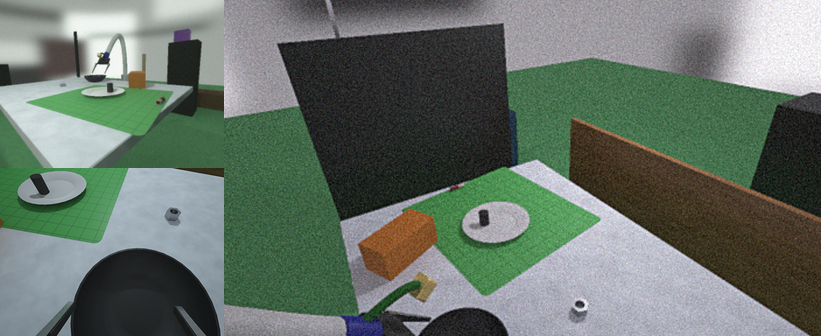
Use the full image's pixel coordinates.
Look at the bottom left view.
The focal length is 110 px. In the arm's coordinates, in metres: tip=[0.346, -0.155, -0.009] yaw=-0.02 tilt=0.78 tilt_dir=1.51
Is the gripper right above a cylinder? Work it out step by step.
Cylinder: pixel (39, 184)
Spot straight below the gripper: (122, 311)
Gap right in the picture ≈ -0.239 m
Gap up in the picture ≈ 0.300 m
Picture right, in the arm's axes = (cos(yaw), sin(yaw)) = (cos(-0.02), sin(-0.02)) = (1.000, -0.020)
Picture up, in the arm's axes = (-sin(yaw), cos(yaw)) = (0.020, 1.000)
Move = gap right · picture right + gap up · picture up = -0.239 · (1.000, -0.020) + 0.300 · (0.020, 1.000) = (-0.233, 0.305) m
New position = tip + move = (0.346, -0.155) + (-0.233, 0.305) = (0.113, 0.150) m
Length of the move = √((-0.233)² + 0.305²) = 0.384 m
Lined up (within 0.02 m)? 0.384 ≥ 0.02, so no
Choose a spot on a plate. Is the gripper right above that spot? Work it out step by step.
Plate: pixel (57, 186)
Spot straight below the gripper: (122, 311)
Gap right in the picture ≈ -0.224 m
Gap up in the picture ≈ 0.349 m
Picture right, in the arm's axes = (cos(yaw), sin(yaw)) = (cos(-0.02), sin(-0.02)) = (1.000, -0.020)
Picture up, in the arm's axes = (-sin(yaw), cos(yaw)) = (0.020, 1.000)
Move = gap right · picture right + gap up · picture up = -0.224 · (1.000, -0.020) + 0.349 · (0.020, 1.000) = (-0.217, 0.353) m
New position = tip + move = (0.346, -0.155) + (-0.217, 0.353) = (0.129, 0.198) m
Length of the move = √((-0.217)² + 0.353²) = 0.414 m
Lined up (within 0.02 m)? 0.414 ≥ 0.02, so no
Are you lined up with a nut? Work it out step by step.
Nut: pixel (171, 216)
Spot straight below the gripper: (122, 311)
Gap right in the picture ≈ 0.115 m
Gap up in the picture ≈ 0.222 m
Picture right, in the arm's axes = (cos(yaw), sin(yaw)) = (cos(-0.02), sin(-0.02)) = (1.000, -0.020)
Picture up, in the arm's axes = (-sin(yaw), cos(yaw)) = (0.020, 1.000)
Move = gap right · picture right + gap up · picture up = 0.115 · (1.000, -0.020) + 0.222 · (0.020, 1.000) = (0.119, 0.220) m
New position = tip + move = (0.346, -0.155) + (0.119, 0.220) = (0.465, 0.065) m
Length of the move = √(0.119² + 0.220²) = 0.250 m
Lined up (within 0.02 m)? 0.250 ≥ 0.02, so no
